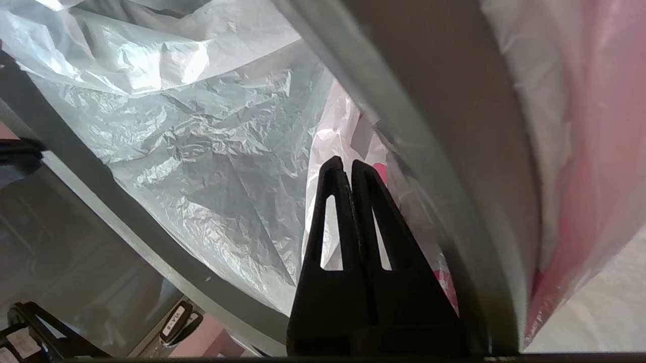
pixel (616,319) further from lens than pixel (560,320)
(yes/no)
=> no
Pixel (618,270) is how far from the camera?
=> 35.2 cm
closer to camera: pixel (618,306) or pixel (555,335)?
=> pixel (618,306)
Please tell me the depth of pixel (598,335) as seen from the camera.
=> 44.5 cm
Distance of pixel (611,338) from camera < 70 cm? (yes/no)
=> yes
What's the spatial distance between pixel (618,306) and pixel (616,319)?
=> 3.2 cm
